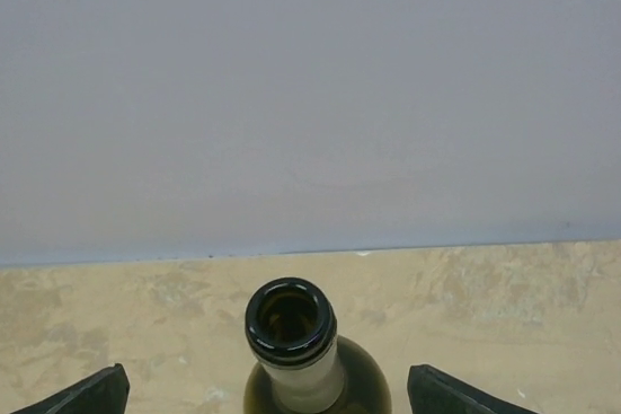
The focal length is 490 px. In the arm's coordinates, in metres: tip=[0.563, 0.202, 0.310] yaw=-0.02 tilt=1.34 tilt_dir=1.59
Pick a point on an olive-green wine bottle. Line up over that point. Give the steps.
Olive-green wine bottle: at (317, 402)
Where the gripper would land: (273, 385)
Offset right in the picture ≈ 0.011 m
Offset up in the picture ≈ 0.006 m (measured in the arm's xy plane; from this camera angle, the point appears below the landing spot)
Picture right, in the arm's axes = (cos(yaw), sin(yaw)) = (cos(-0.02), sin(-0.02)) = (1.000, -0.020)
Picture up, in the arm's axes = (-sin(yaw), cos(yaw)) = (0.020, 1.000)
Move = offset right * picture right + offset up * picture up = 0.011 * (1.000, -0.020) + 0.006 * (0.020, 1.000) = (0.011, 0.006) m
Goal = tip + move = (0.563, 0.202) + (0.011, 0.006) = (0.574, 0.208) m
Distance to move = sqrt(0.011^2 + 0.006^2) = 0.013 m
Lined up before moving (within 0.02 m)? 0.013 < 0.02, so yes
